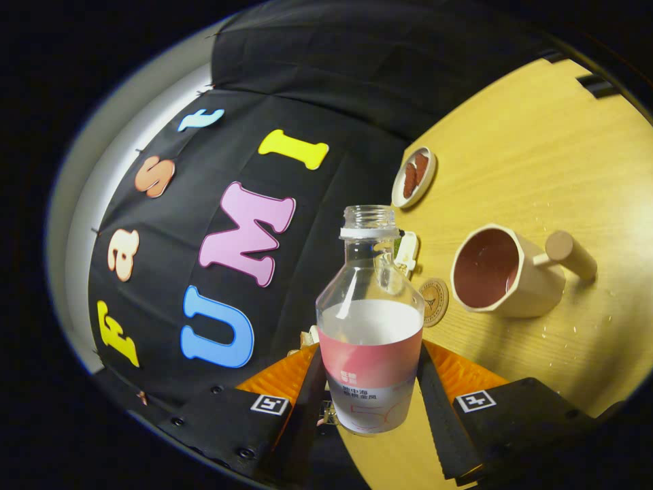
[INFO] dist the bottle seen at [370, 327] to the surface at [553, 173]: 32.8cm.
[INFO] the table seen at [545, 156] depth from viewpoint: 18.0cm.
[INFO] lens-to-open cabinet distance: Can't see any open cabinet.
